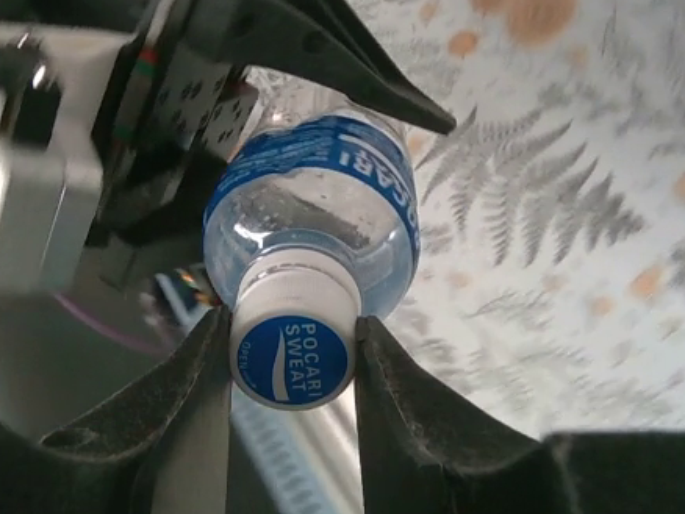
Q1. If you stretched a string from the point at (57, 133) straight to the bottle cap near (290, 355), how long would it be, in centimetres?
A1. 7.8 centimetres

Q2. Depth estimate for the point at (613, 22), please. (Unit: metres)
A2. 0.391 metres

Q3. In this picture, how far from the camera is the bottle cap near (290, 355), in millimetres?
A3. 130 millimetres

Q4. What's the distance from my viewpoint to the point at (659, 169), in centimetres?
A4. 36.2 centimetres

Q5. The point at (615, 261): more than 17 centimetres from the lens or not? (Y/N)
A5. Y

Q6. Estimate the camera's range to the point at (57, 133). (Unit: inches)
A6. 5.6 inches

